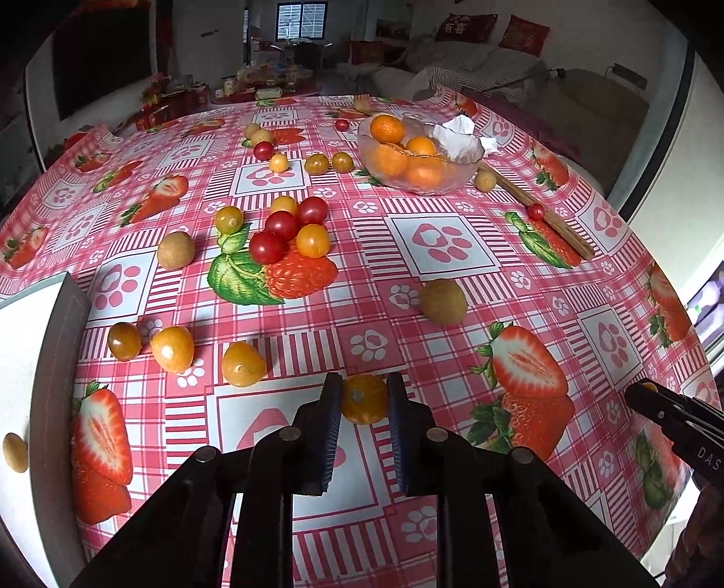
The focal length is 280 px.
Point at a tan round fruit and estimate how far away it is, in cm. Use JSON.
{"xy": [443, 303], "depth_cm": 14.3}
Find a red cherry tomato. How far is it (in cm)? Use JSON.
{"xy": [267, 248], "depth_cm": 15.9}
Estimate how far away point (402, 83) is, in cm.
134.8
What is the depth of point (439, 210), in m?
0.229
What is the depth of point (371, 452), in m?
0.113
